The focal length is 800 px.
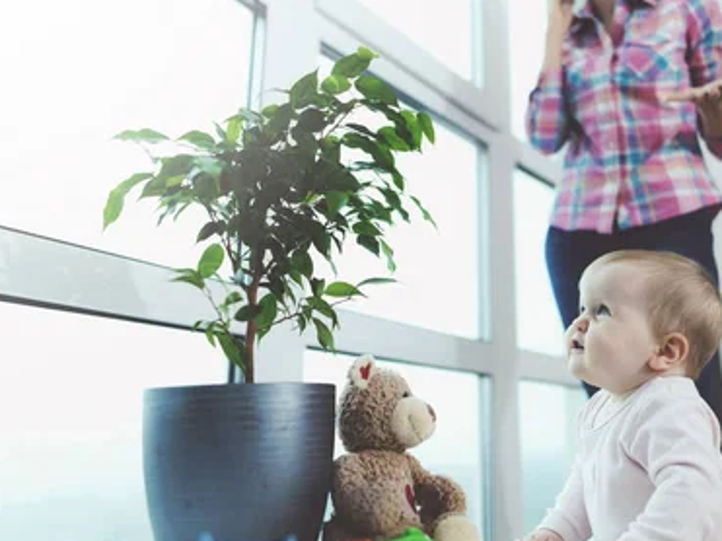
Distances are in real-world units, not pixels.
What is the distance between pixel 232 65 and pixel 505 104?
86cm

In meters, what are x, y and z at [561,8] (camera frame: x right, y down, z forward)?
(0.45, -0.58, 1.73)

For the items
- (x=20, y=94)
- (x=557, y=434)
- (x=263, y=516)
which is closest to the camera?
(x=263, y=516)

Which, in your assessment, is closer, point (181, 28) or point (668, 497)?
point (668, 497)

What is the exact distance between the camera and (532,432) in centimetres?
207

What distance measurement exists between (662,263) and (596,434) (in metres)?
0.23

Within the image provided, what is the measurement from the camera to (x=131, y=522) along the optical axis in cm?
110

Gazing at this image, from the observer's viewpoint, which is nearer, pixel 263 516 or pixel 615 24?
pixel 263 516

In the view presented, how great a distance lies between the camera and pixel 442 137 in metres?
1.77

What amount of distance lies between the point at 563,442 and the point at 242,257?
5.41 ft

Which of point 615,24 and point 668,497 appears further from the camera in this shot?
point 615,24

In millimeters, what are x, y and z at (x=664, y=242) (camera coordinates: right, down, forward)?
(593, -55, 1530)

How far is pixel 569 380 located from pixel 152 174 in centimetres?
160

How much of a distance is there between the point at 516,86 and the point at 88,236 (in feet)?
4.66

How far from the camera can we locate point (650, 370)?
96 cm

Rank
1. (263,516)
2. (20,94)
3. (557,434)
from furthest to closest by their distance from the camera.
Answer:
(557,434) → (20,94) → (263,516)

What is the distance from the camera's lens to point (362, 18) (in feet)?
4.69

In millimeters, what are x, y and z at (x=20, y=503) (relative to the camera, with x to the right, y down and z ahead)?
(-393, 268, 974)

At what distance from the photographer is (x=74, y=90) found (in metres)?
1.06

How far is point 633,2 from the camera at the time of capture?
1.66 m

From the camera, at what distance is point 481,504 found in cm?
174

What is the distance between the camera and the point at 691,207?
1.51 meters

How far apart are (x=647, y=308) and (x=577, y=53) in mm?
921
